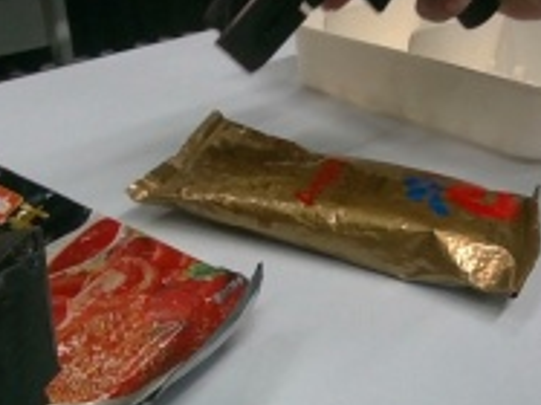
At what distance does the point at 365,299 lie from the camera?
27.8cm

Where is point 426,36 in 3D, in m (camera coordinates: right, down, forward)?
(0.108, -0.114, 0.434)

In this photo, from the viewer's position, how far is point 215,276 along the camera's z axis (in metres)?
0.233

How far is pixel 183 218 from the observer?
335 mm

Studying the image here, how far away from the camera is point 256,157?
345 millimetres

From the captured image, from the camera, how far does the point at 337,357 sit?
24.6 centimetres

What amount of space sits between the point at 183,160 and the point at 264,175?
4.8 cm

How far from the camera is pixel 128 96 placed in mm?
486

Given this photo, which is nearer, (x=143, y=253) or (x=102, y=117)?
(x=143, y=253)

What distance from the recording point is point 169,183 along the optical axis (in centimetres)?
32.6

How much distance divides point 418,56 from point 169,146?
6.71 inches

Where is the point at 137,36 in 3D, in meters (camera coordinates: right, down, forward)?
(-0.536, -0.671, 2.607)

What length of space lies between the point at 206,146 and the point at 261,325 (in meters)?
0.132

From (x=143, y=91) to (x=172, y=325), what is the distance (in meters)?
0.318

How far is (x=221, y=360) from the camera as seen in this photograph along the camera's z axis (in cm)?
24.5

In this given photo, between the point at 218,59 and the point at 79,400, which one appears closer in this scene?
the point at 79,400

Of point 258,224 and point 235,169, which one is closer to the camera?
point 258,224

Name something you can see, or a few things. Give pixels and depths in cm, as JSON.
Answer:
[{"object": "gold packet", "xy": [339, 198], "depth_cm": 30.4}, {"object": "white tray", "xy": [493, 91], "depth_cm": 38.0}]
